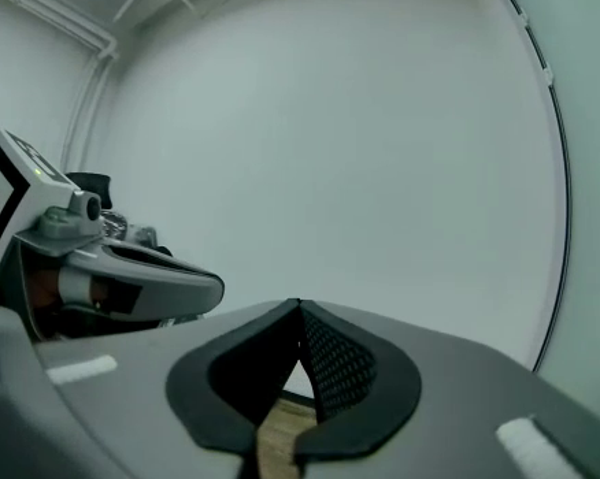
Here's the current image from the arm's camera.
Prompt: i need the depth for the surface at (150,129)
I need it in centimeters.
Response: 123.6 cm

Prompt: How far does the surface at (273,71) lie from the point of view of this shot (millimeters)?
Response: 916 mm

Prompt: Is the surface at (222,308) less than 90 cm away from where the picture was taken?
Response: no

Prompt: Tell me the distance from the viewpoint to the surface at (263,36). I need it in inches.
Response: 35.9 in

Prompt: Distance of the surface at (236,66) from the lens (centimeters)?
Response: 98.1 cm

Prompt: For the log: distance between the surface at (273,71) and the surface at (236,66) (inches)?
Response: 11.6 in

